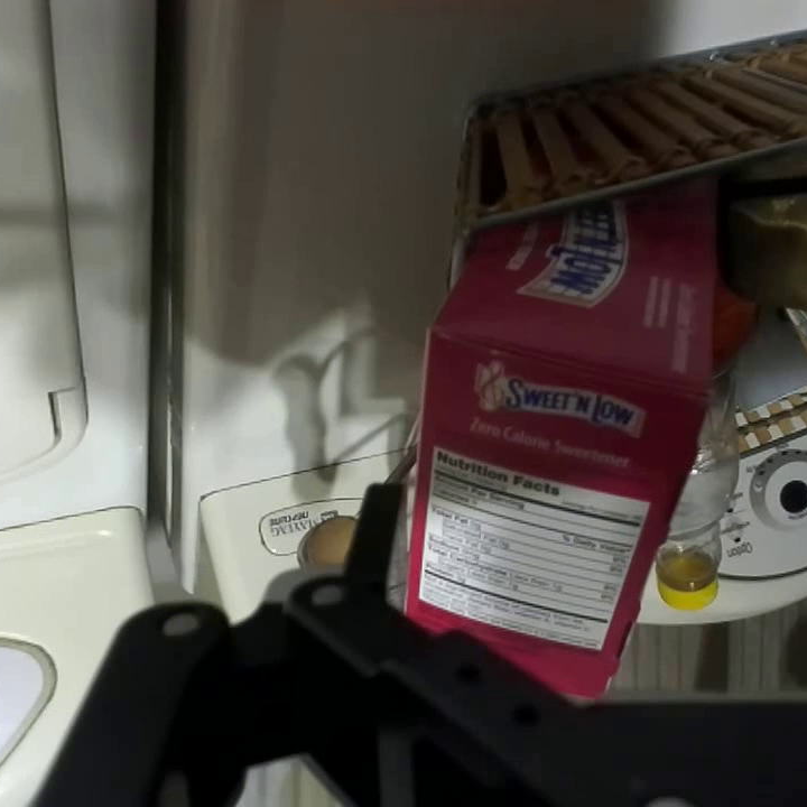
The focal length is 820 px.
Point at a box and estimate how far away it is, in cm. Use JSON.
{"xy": [566, 354], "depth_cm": 18.7}
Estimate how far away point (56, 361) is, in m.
0.32
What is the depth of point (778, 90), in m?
0.30
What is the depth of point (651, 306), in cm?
20.8
